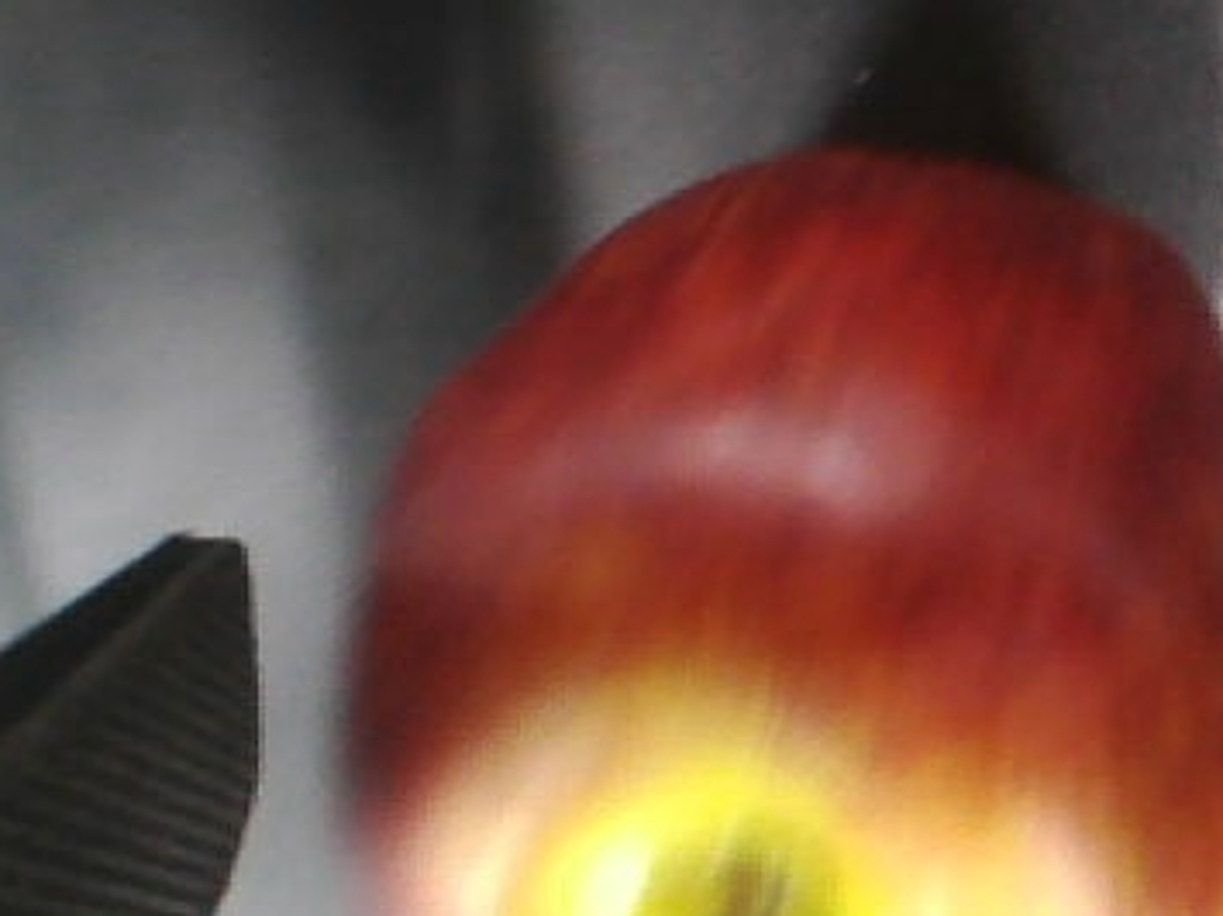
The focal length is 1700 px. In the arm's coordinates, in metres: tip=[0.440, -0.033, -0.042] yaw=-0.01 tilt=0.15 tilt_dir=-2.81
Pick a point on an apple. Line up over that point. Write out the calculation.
Apple: pixel (842, 649)
Where the gripper would land: (870, 654)
Gap right in the picture ≈ 0.001 m
Gap up in the picture ≈ 0.014 m
Picture right, in the arm's axes = (cos(yaw), sin(yaw)) = (cos(-0.01), sin(-0.01)) = (1.000, -0.010)
Picture up, in the arm's axes = (-sin(yaw), cos(yaw)) = (0.010, 1.000)
Move = gap right * picture right + gap up * picture up = 0.001 * (1.000, -0.010) + 0.014 * (0.010, 1.000) = (0.001, 0.014) m
New position = tip + move = (0.440, -0.033) + (0.001, 0.014) = (0.441, -0.019) m
Length of the move = sqrt(0.001^2 + 0.014^2) = 0.014 m
Lined up already (within 0.02 m)? 0.014 < 0.02, so yes
